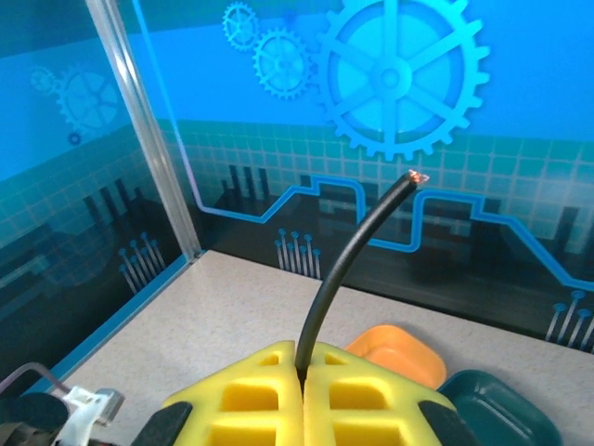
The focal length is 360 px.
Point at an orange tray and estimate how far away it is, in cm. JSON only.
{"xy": [386, 346], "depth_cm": 71.8}
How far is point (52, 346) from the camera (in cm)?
80.4
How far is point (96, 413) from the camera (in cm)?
47.6
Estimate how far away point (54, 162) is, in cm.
74.2
